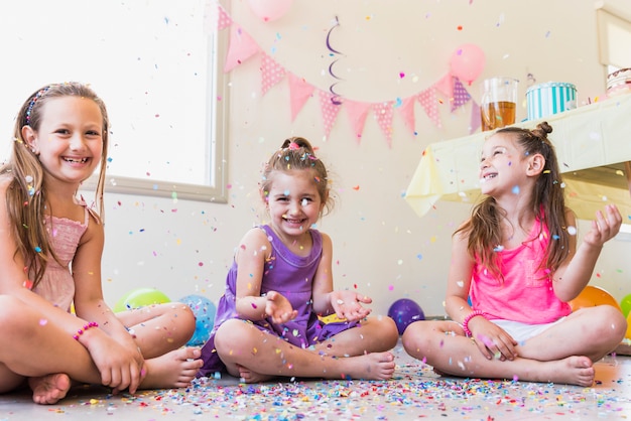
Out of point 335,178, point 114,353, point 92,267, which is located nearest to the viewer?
point 114,353

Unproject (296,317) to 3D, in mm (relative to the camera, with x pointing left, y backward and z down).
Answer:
(44, -1521, 256)

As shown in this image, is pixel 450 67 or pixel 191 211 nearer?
pixel 191 211

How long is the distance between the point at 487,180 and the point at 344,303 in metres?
0.53

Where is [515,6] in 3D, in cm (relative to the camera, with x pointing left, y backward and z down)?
(-121, -386, -123)

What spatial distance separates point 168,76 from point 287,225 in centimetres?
131

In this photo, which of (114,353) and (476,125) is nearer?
(114,353)

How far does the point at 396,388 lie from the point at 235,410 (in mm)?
380

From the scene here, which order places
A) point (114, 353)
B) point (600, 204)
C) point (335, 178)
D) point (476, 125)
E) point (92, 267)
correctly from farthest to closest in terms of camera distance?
point (476, 125), point (335, 178), point (600, 204), point (92, 267), point (114, 353)

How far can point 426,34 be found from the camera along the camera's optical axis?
134 inches

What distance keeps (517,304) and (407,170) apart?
5.93 ft

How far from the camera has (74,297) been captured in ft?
4.37

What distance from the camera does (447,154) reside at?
7.42 ft

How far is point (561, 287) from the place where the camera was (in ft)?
4.75

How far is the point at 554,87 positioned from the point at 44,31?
182cm

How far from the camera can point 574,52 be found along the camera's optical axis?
13.8 feet

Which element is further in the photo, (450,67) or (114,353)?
(450,67)

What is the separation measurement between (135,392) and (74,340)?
0.16 m

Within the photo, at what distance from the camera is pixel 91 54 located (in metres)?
2.43

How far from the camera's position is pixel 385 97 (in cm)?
318

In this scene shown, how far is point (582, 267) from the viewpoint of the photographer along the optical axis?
1.36 m

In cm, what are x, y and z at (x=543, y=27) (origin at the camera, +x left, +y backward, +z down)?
(-144, -402, -115)

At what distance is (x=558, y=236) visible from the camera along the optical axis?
5.02ft
